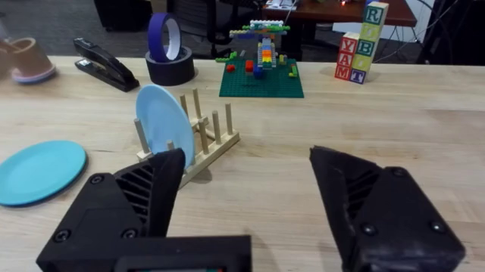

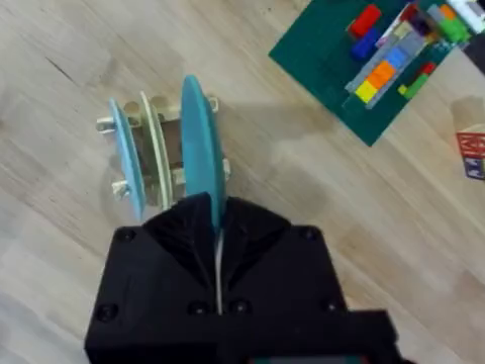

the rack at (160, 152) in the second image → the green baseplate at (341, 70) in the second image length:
9.5 inches
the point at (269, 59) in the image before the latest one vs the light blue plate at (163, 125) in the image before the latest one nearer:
The light blue plate at (163, 125) in the image before the latest one
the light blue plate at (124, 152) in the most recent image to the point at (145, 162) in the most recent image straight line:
3.6 inches
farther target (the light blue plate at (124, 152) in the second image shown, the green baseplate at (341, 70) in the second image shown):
The green baseplate
